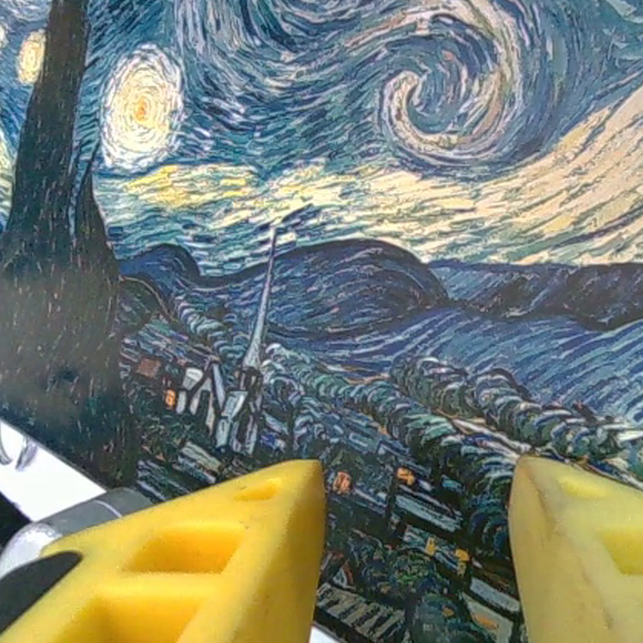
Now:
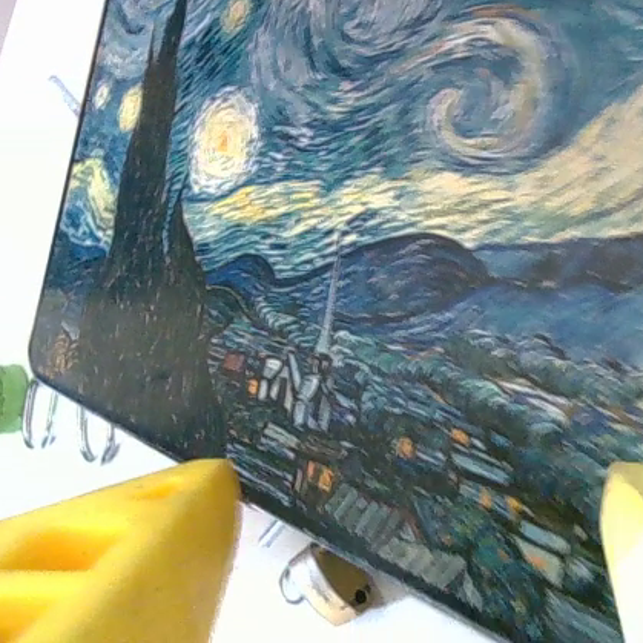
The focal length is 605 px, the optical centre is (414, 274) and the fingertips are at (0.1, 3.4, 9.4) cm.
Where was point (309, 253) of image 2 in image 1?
[239, 251]
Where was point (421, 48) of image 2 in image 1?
[378, 19]
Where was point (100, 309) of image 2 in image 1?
out of view
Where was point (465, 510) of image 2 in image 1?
[408, 559]
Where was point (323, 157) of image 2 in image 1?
[258, 139]
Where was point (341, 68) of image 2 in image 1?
[283, 34]
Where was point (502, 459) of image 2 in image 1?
[452, 506]
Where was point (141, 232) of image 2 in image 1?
[44, 207]
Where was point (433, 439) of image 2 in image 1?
[375, 477]
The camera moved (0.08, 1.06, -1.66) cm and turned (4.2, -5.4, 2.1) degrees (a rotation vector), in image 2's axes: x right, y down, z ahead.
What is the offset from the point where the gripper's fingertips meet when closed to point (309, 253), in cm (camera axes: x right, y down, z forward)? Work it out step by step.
Match in image 1: (239, 251)
Lens distortion: small
Without the rotation = (239, 251) rotated by (-4.2, 5.4, -2.1) degrees = (299, 301)
Shift in y = 301 - 253 = 48 px
Pixels from centre = 301 - 274 = 27 px
Depth = (focal length × move down - pixels from centre × move ahead) / shift = (605 × 1.06 - 27 × (-1.66)) / 48 = (641.3 - (-44.82)) / 48 = 686.12 / 48 = 14.3 cm
Right of the camera = (x - centre x) × depth / focal length = (309 - 414) × 14.3 / 605 = -2.5 cm
Down from the camera = (y - centre y) × depth / focal length = (253 - 274) × 14.3 / 605 = -0.5 cm
From the fingertips = (right, down, depth) - fingertips = (-2.5, -0.5, 14.3) - (0.1, 3.4, 9.4) = (-2.6, -3.9, 4.9) cm
Is that point where the fingertips would close? no
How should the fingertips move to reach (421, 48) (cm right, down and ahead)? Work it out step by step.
Match in image 1: (378, 19)
Lens distortion: small
Without the rotation = (378, 19) rotated by (-4.2, 5.4, -2.1) degrees = (427, 71)
Shift in y = 71 - 48 = 23 px
Pixels from centre = 71 - 274 = -203 px
Depth = (focal length × move down - pixels from centre × move ahead) / shift = (605 × 1.06 - (-203) × (-1.66)) / 23 = (641.3 - 336.98) / 23 = 304.32 / 23 = 13.2 cm
Right of the camera = (x - centre x) × depth / focal length = (421 - 414) × 13.2 / 605 = 0.2 cm
Down from the camera = (y - centre y) × depth / focal length = (48 - 274) × 13.2 / 605 = -4.9 cm
From the fingertips = (right, down, depth) - fingertips = (0.2, -4.9, 13.2) - (0.1, 3.4, 9.4) = (0.1, -8.3, 3.8) cm
Is that point where the fingertips would close? no
